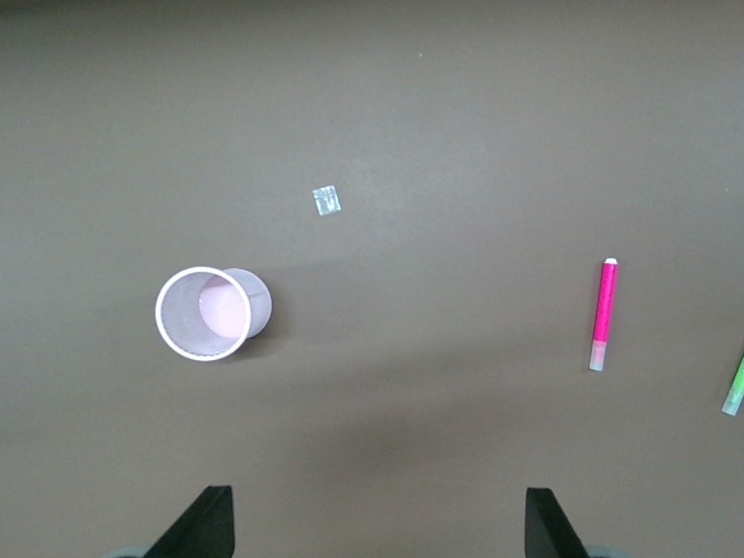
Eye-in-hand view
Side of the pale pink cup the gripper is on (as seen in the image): right
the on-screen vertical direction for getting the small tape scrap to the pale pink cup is down
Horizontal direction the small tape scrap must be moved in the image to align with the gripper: right.
